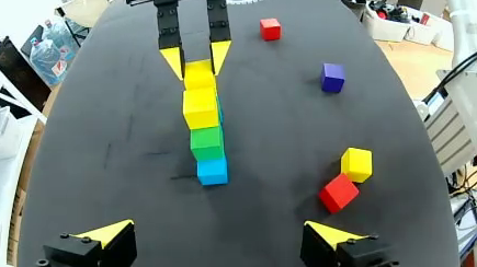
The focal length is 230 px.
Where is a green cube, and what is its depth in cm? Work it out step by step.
Position in the image: (205, 140)
Endpoints: (190, 146), (223, 142)
Apparent size = sqrt((223 - 190)^2 + (146 - 142)^2) = 33 px
True size ≈ 3.3 cm
Distance = focal length * true size / apparent size = 230 * 3.3 / 33 = 23.0 cm
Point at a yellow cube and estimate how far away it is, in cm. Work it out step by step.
Position in the image: (201, 113)
Endpoints: (198, 89), (202, 127)
Apparent size = sqrt((202 - 198)^2 + (127 - 89)^2) = 38 px
True size ≈ 3.9 cm
Distance = focal length * true size / apparent size = 230 * 3.9 / 38 = 23.6 cm
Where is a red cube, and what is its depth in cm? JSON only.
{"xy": [340, 190], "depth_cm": 21.4}
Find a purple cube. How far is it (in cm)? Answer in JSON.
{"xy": [332, 72], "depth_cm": 29.3}
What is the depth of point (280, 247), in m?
0.224
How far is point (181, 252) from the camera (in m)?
0.235
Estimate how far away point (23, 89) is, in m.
1.353
